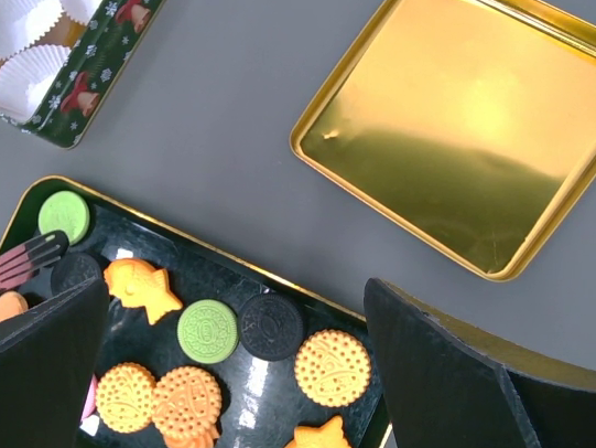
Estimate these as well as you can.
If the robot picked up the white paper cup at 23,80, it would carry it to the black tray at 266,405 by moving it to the right in the frame.
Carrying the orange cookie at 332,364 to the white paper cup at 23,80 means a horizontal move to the left in the frame.
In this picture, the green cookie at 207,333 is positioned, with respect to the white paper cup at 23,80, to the right.
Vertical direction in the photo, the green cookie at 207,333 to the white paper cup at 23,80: up.
